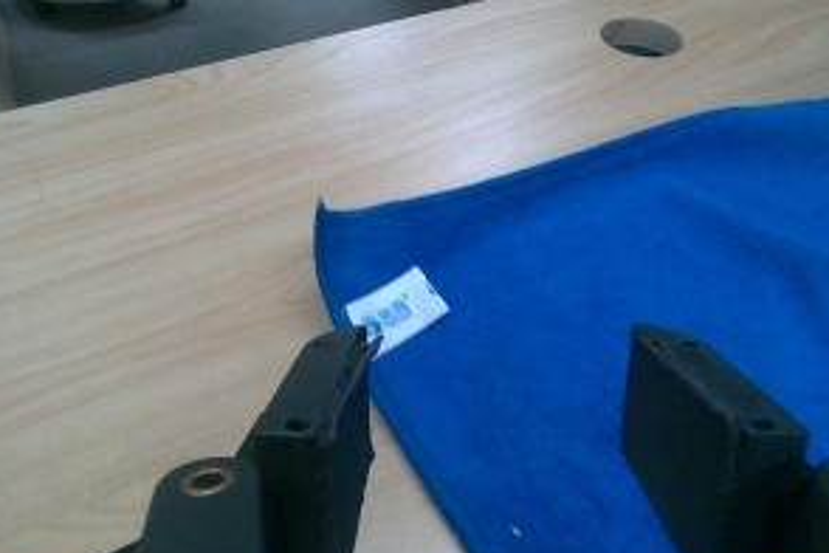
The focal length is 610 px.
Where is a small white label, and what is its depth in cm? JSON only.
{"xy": [401, 306], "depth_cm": 22.0}
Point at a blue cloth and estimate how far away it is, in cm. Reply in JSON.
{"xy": [785, 229], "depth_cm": 26.1}
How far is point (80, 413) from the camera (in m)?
0.20
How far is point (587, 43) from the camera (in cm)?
36.1
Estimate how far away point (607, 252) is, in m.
0.25
